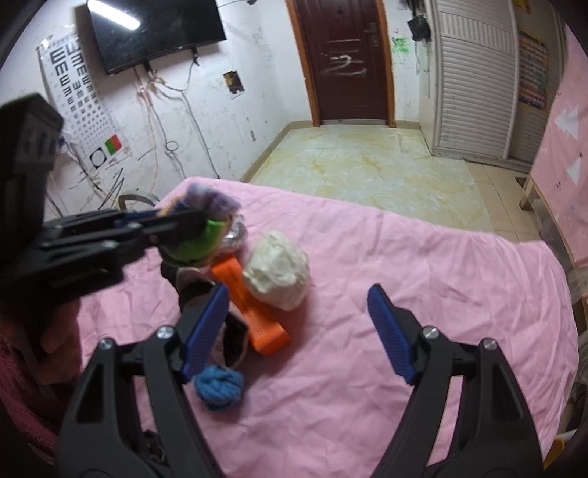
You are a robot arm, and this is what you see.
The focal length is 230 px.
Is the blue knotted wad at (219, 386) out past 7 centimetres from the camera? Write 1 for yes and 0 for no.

1

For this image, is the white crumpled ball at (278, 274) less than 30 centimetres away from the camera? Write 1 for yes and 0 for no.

1

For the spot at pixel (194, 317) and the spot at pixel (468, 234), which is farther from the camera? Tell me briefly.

The spot at pixel (468, 234) is further away.

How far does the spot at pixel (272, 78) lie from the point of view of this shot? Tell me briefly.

194.5 centimetres from the camera.

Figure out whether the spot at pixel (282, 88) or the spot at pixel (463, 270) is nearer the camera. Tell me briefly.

Looks like the spot at pixel (463, 270).

